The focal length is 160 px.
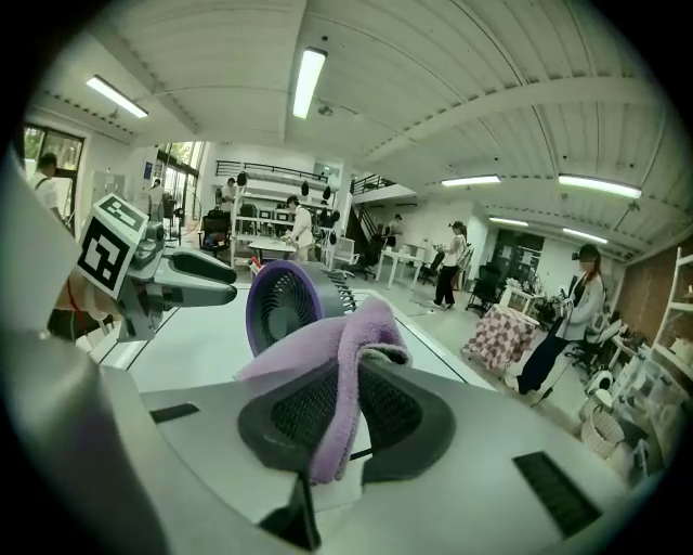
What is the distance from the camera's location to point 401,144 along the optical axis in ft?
7.574

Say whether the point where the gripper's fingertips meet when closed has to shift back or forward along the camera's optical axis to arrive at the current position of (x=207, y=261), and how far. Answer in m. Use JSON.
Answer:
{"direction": "forward", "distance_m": 0.084}

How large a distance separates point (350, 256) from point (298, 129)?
2.841 metres

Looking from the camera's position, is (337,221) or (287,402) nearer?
(287,402)

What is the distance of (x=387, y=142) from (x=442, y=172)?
61.60 inches

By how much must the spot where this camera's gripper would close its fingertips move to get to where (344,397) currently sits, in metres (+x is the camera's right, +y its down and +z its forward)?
(0.004, 0.023, -0.015)

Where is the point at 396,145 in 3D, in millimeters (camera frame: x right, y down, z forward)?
(844, -2386, 2402)

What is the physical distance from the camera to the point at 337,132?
252.8cm

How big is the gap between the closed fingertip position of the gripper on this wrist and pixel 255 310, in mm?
168

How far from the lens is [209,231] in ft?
8.727

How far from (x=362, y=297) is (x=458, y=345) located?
6.459ft

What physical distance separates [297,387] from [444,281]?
11.158 feet

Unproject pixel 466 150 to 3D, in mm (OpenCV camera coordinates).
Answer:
(2006, -2218, 2023)

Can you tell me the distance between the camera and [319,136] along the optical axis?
270.1 cm

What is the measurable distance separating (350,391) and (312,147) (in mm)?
4246

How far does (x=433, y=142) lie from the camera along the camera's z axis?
7.103 ft

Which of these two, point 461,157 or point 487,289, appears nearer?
point 461,157

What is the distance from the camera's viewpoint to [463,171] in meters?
2.748

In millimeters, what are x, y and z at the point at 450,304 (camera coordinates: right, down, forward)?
(2063, 519, 3008)

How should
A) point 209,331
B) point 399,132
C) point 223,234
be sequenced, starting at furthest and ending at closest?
point 223,234 → point 399,132 → point 209,331

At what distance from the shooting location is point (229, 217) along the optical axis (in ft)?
9.455

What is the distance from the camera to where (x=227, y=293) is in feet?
0.559

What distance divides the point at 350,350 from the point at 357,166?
455.2 centimetres

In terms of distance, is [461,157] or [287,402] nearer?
[287,402]

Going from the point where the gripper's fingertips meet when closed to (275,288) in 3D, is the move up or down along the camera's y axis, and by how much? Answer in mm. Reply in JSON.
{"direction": "up", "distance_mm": 39}

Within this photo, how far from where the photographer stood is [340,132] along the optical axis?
2.527m

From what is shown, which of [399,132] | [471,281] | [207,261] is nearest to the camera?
[207,261]
